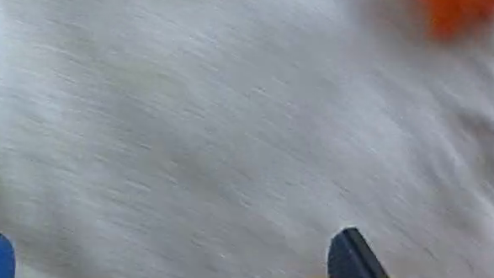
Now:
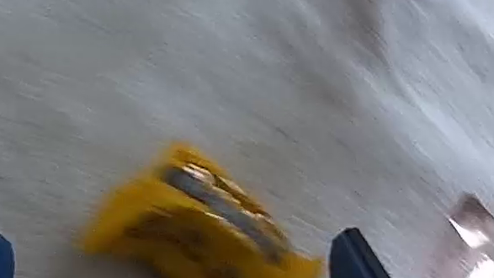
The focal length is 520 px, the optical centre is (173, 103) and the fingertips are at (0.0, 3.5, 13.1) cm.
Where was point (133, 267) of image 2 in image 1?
out of view
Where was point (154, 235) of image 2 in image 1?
out of view
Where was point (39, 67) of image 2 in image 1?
[251, 181]
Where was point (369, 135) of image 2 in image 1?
[489, 257]
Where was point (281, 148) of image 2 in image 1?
[425, 264]
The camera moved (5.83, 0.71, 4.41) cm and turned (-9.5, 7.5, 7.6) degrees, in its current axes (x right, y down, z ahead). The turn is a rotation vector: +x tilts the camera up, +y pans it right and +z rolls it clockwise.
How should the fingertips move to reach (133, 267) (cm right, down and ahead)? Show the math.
Match in image 1: out of view, so can't triangulate
Depth by eye: about 17.8 cm
Right of the camera: about -1.4 cm
Down from the camera: about 5.8 cm
From the fingertips = (right, down, depth) - fingertips = (-1.4, 5.8, 17.8) - (0.0, 3.5, 13.1) = (-1.4, 2.3, 4.7) cm
If I closed now, would that point be between the fingertips? no
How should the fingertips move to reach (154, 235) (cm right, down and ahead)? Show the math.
Match in image 1: out of view, so can't triangulate
Depth by eye: about 16.7 cm
Right of the camera = (x - centre x) * depth / focal length = (154 - 173) * 16.7 / 520 = -0.6 cm
Down from the camera = (y - centre y) * depth / focal length = (235 - 103) * 16.7 / 520 = 4.2 cm
From the fingertips = (right, down, depth) - fingertips = (-0.6, 4.2, 16.7) - (0.0, 3.5, 13.1) = (-0.6, 0.7, 3.6) cm
If I closed now, would that point be between the fingertips? no
